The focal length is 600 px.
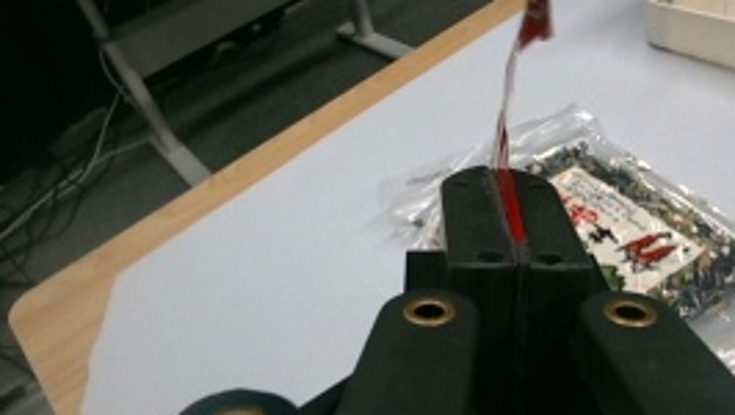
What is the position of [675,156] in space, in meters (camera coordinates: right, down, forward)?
(0.239, -0.040, 0.440)

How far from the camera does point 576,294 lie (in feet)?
0.27

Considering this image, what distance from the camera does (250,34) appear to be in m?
2.35

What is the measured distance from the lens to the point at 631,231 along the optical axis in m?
0.38

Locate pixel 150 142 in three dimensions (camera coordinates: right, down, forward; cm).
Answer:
(-67.3, -20.1, 202.8)

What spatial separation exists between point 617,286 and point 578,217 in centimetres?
6.6

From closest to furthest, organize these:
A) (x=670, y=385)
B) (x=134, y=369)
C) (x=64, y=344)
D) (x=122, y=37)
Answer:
(x=670, y=385) < (x=134, y=369) < (x=64, y=344) < (x=122, y=37)

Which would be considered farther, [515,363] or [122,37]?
[122,37]

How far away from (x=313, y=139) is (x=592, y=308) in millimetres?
534

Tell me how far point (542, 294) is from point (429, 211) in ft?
1.18

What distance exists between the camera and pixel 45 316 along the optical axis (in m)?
0.52

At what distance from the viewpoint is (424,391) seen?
0.06 meters

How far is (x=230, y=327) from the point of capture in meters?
0.43

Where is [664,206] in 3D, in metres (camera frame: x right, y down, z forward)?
(0.204, -0.002, 0.389)

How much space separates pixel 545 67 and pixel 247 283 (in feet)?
1.13

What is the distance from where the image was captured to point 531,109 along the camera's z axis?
53.0 cm

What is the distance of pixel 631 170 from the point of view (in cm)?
42.5

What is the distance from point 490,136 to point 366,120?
0.13 metres

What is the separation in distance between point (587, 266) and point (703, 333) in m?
0.29

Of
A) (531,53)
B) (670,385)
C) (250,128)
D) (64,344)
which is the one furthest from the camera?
(250,128)

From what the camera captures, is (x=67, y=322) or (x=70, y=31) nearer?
(x=67, y=322)

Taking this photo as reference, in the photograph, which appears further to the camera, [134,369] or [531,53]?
[531,53]

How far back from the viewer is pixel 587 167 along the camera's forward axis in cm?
43.7
